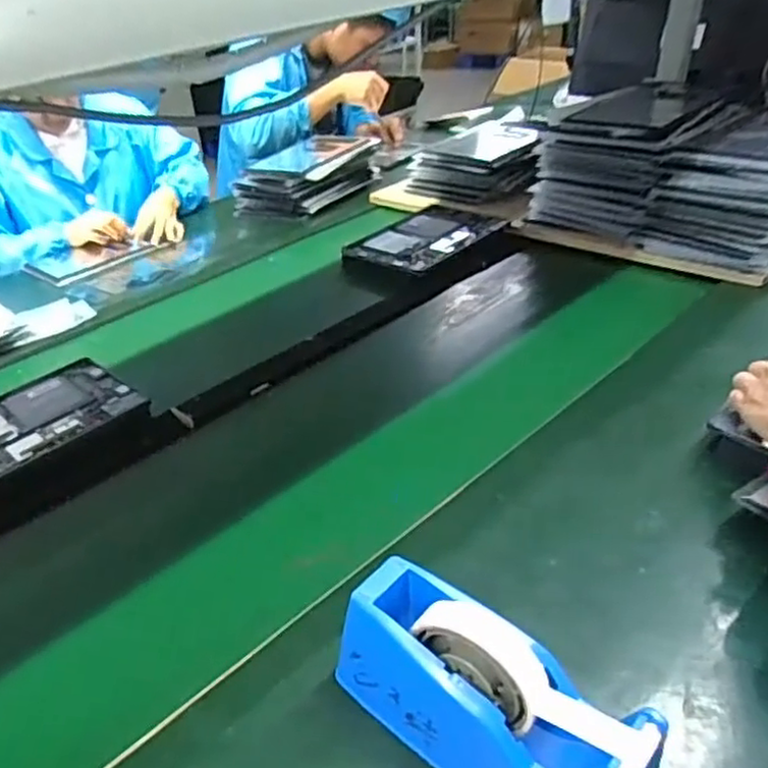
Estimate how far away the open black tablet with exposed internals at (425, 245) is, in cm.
117.3
